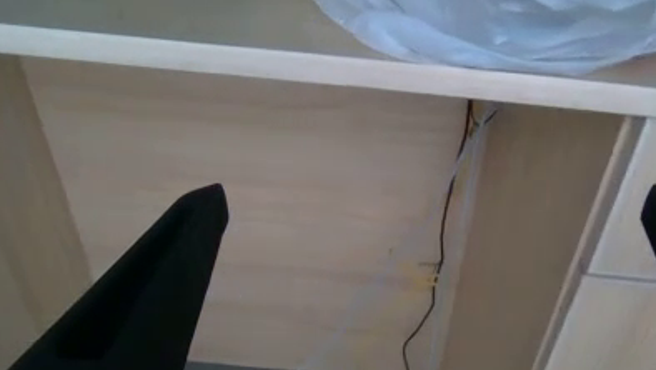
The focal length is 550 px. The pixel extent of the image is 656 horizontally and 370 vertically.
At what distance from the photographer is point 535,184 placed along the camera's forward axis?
0.508 m

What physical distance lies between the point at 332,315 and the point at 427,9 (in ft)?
2.799

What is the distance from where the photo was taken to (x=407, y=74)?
31.7 cm

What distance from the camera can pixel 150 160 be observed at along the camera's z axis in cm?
93.2

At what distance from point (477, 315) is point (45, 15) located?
0.598 meters

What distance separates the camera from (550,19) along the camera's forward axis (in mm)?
264

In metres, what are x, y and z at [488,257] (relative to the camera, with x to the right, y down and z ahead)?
(0.209, 0.095, 0.688)

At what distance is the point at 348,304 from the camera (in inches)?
41.14

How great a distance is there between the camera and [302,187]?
90.7 centimetres

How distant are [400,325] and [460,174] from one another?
1.250 ft

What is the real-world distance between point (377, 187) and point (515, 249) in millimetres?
348

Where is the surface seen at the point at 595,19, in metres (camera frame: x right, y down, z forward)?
(0.138, -0.086, 0.274)

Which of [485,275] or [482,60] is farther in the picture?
[485,275]

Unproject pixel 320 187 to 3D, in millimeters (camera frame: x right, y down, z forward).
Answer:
(-9, 6, 900)

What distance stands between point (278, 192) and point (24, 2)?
1.836ft

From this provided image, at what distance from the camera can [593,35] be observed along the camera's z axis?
28.1 centimetres

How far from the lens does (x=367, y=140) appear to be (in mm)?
835

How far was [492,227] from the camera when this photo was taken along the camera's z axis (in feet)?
2.234

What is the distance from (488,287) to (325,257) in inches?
14.76

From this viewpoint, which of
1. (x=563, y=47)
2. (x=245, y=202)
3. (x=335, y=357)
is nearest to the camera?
(x=563, y=47)

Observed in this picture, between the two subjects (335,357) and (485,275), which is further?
(335,357)

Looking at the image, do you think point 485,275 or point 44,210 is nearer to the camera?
point 485,275

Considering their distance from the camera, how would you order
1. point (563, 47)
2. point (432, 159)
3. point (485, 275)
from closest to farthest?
point (563, 47), point (485, 275), point (432, 159)
